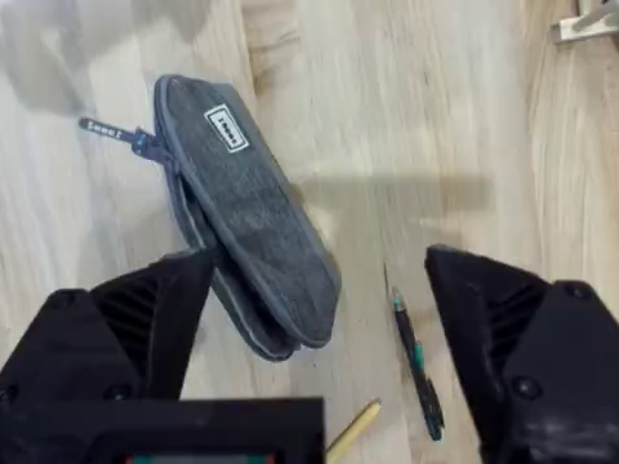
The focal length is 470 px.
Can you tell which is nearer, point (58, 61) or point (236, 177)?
point (236, 177)

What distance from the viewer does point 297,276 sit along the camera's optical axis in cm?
36.5

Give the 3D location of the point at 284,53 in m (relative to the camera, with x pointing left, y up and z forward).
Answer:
(0.021, 0.151, 0.397)

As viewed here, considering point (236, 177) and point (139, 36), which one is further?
point (139, 36)

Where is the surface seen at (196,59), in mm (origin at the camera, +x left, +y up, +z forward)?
(96, 146, 400)

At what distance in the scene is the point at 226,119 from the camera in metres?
0.360

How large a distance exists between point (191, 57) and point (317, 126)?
122 mm

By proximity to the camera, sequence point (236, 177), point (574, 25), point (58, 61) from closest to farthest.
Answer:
point (236, 177)
point (574, 25)
point (58, 61)

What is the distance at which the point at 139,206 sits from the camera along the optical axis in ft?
1.373

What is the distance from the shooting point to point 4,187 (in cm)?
41.9

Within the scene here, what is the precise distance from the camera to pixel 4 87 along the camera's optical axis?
408 millimetres

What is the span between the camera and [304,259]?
14.85 inches

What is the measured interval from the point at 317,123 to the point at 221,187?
0.390ft

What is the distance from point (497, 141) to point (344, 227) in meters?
0.150

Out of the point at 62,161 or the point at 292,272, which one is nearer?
the point at 292,272

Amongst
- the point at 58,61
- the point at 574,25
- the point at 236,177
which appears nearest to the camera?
the point at 236,177

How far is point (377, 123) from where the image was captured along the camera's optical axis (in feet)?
1.320

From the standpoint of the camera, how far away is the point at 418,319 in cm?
42.4

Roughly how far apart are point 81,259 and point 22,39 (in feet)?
0.640

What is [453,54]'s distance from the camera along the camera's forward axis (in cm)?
39.3

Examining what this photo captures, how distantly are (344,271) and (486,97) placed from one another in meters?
0.193

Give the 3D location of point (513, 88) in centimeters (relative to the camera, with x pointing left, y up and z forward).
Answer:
(-17.3, 12.2, 39.5)

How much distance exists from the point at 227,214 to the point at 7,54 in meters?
0.258
